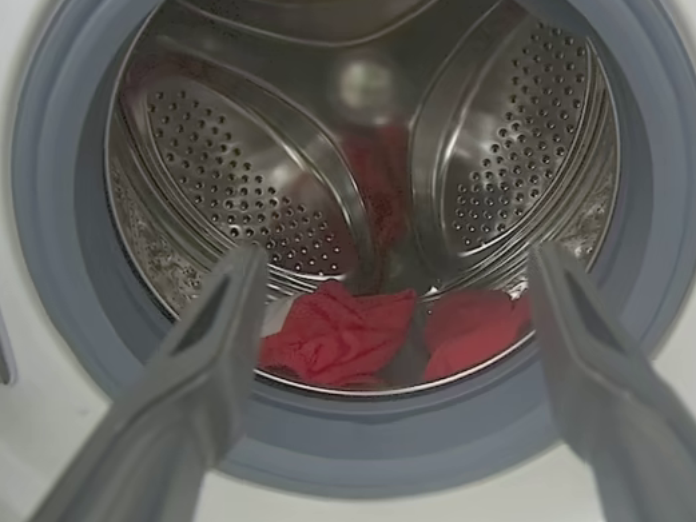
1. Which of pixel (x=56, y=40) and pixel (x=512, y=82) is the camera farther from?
pixel (x=512, y=82)
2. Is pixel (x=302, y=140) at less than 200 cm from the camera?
Yes.
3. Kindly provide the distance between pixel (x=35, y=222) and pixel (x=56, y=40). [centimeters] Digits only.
9.0
